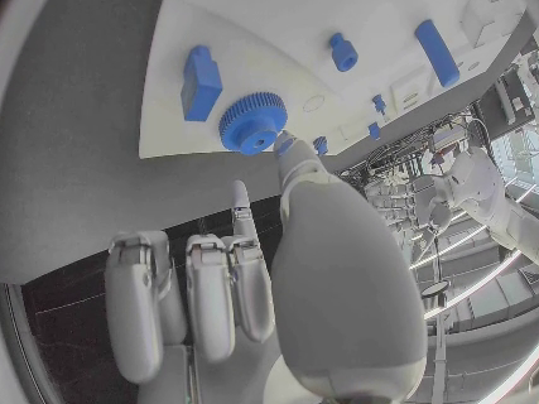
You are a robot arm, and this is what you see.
* **the blue gear at (253, 123) distance to camera:** 4.8 in
* **approx. length of the small blue block at (202, 85):** 1.2 in
